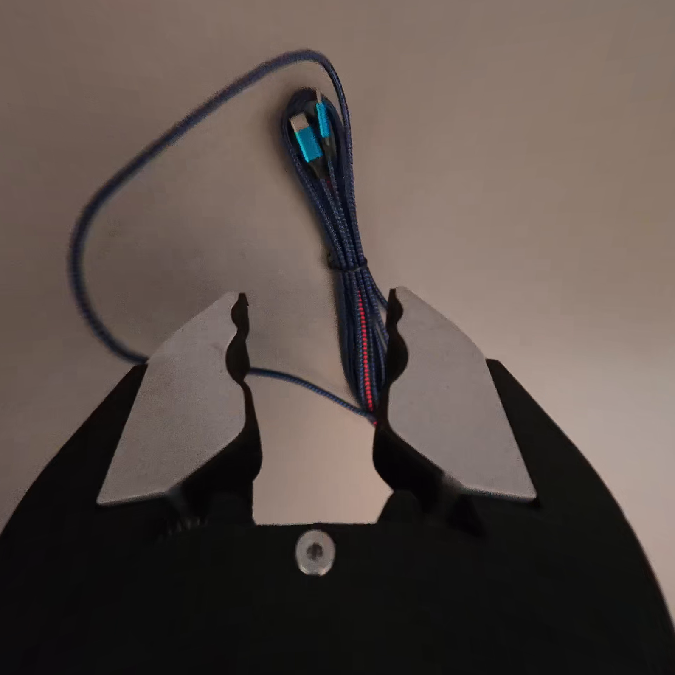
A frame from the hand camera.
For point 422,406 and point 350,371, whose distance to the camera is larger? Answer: Point 350,371.
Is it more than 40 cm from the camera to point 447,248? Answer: No.
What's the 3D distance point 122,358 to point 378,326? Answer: 13.7 cm.
